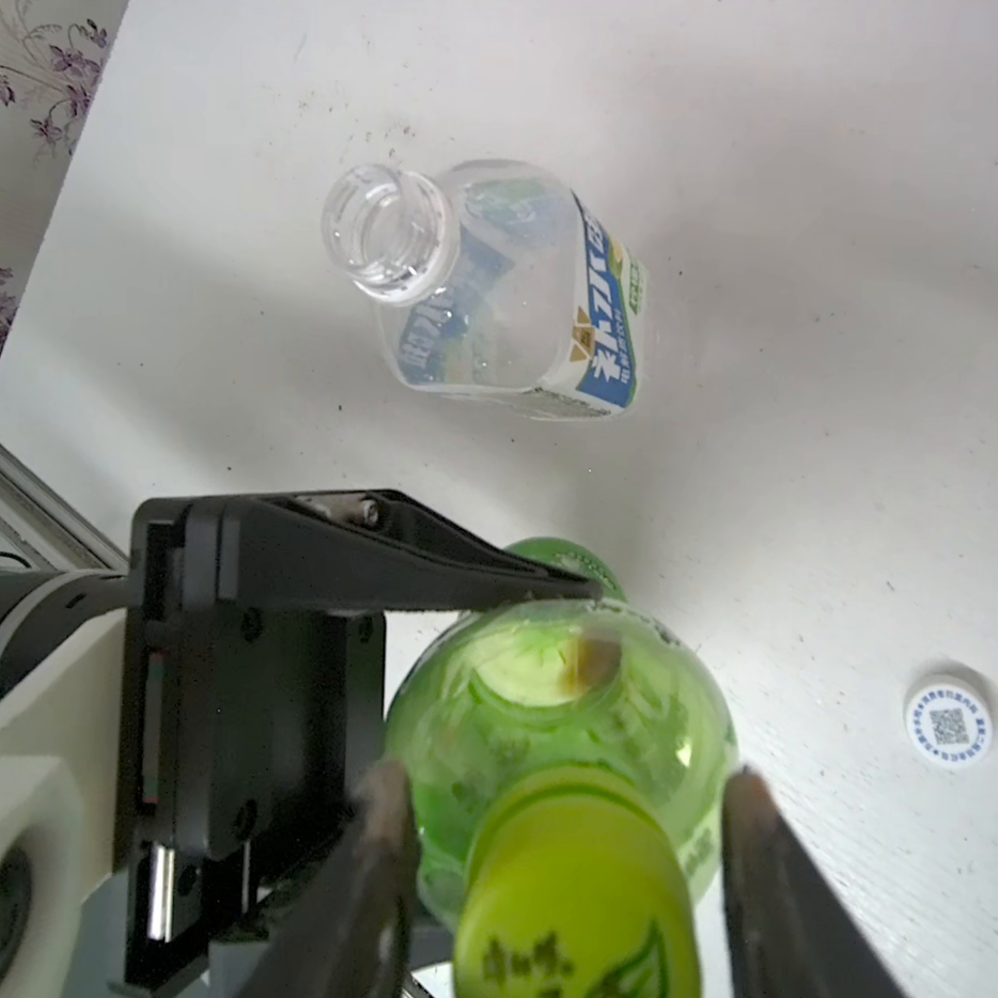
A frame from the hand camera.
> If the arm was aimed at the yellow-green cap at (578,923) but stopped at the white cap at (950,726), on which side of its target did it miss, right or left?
right
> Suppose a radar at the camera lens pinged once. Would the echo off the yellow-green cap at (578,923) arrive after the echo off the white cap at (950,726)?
no
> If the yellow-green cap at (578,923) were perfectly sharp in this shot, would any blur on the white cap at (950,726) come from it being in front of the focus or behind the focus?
behind the focus
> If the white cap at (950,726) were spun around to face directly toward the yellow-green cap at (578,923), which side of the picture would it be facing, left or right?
left
